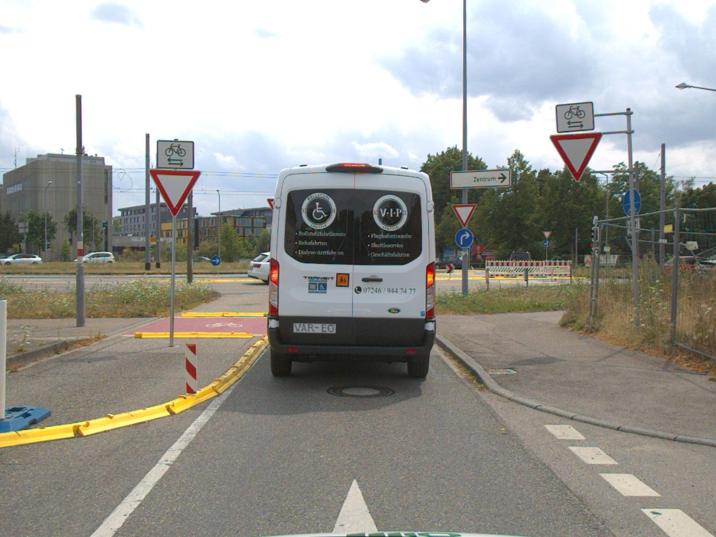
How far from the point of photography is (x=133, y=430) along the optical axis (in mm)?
6231

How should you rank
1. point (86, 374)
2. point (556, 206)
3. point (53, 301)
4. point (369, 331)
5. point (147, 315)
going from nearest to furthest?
1. point (369, 331)
2. point (86, 374)
3. point (147, 315)
4. point (53, 301)
5. point (556, 206)

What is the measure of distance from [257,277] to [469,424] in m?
27.1

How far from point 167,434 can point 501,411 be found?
3.25 meters

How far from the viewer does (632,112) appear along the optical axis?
11.5m

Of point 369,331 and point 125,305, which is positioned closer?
point 369,331

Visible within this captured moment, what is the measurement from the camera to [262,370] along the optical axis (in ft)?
31.3

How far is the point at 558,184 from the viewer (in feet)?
255

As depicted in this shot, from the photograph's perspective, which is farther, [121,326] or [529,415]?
[121,326]

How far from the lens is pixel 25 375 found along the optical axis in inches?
352

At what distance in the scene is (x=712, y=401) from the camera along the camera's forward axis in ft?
24.0

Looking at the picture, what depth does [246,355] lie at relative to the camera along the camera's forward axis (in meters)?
9.87

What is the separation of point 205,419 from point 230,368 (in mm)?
2891

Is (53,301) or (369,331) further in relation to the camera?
(53,301)

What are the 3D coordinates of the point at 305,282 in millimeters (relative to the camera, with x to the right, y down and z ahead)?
(-573, 143, 7976)

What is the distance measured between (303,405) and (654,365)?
4549 mm

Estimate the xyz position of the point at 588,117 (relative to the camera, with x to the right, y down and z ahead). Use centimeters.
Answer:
(371, -232, 1157)

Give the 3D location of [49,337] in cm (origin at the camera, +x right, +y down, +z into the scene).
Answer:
(-521, 111, 1228)

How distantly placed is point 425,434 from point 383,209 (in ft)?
9.05

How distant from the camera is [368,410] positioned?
284 inches

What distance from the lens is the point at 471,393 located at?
320 inches

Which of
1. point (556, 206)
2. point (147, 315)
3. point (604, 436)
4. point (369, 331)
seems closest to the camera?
point (604, 436)

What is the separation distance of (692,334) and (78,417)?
304 inches
